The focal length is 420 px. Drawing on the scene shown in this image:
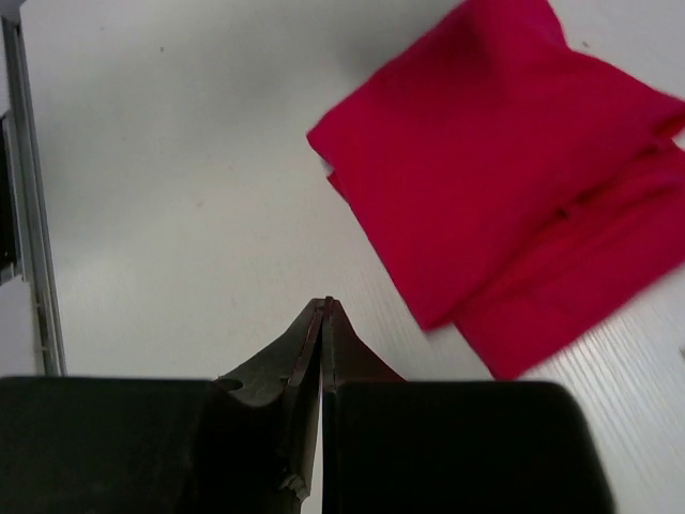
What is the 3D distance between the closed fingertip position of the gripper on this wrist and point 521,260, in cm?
14.5

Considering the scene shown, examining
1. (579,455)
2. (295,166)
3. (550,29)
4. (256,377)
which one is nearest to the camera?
(579,455)

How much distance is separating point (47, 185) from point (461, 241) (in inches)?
19.09

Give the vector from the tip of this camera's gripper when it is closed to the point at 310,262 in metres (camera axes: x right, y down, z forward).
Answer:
(-0.019, -0.017, 0.183)

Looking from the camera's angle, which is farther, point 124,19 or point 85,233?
point 124,19

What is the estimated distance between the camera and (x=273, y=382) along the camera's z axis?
0.076 metres

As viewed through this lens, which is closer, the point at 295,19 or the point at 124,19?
the point at 295,19

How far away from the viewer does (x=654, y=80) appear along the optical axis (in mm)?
262

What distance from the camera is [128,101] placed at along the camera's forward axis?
1.498ft

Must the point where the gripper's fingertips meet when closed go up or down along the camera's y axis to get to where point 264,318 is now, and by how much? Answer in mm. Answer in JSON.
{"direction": "down", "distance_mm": 28}

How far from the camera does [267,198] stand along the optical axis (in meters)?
0.360

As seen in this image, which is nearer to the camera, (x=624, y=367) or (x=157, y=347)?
(x=624, y=367)

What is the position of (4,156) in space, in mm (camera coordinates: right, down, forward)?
(-431, -136, 528)

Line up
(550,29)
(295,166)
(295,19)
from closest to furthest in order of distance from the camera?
(550,29) → (295,166) → (295,19)

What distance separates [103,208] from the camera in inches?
17.35

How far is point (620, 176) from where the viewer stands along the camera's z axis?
0.739ft

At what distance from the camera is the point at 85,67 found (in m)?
0.500

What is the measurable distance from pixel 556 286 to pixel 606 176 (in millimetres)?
66

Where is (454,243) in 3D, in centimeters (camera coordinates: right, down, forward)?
(6.8, -1.2, 25.7)

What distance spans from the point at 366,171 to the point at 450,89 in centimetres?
7.6

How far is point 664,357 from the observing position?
0.235 m

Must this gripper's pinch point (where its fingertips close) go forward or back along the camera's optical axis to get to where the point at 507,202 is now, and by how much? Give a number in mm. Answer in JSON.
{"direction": "forward", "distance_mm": 98}

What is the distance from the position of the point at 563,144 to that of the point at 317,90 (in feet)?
0.682

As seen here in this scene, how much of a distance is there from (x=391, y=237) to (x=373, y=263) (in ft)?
0.151

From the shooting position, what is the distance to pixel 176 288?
1.253 feet

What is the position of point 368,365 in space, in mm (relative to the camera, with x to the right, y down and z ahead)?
(5, 21, 87)

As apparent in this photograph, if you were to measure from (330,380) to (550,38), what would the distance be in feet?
0.824
